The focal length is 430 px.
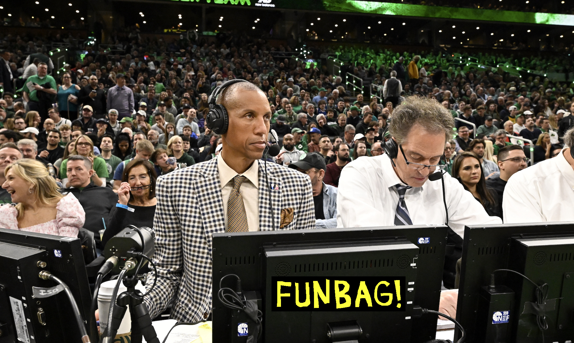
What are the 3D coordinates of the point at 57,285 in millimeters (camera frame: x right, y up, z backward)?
(-586, -292, -1085)

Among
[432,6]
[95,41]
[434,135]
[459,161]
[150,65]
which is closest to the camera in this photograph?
[434,135]

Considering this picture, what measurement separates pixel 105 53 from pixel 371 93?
29.3ft

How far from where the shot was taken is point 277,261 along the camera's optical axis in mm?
950

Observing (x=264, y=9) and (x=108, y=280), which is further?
(x=264, y=9)

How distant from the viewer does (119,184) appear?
4875 millimetres

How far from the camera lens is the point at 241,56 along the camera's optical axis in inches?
647

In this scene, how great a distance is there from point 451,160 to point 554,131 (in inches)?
201

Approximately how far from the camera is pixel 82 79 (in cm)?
884

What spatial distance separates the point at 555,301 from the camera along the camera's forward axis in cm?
111

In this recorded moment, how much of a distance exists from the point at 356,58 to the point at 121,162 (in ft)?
43.9

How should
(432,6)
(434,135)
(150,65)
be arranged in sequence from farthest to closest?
(432,6)
(150,65)
(434,135)

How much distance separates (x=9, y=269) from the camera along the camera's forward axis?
3.56ft

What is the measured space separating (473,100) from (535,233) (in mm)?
11316

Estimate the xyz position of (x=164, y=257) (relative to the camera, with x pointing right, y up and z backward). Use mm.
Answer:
(-484, -340, -1686)

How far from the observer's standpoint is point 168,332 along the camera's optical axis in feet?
4.71

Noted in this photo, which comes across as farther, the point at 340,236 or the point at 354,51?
the point at 354,51

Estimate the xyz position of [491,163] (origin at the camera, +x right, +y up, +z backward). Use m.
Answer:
(2.86, 0.12, -5.93)

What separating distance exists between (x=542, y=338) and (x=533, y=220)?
97 cm

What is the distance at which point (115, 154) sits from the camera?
6.39 m

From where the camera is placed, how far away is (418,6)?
2033 cm

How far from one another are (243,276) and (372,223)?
734mm

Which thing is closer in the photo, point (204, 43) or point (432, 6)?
point (204, 43)
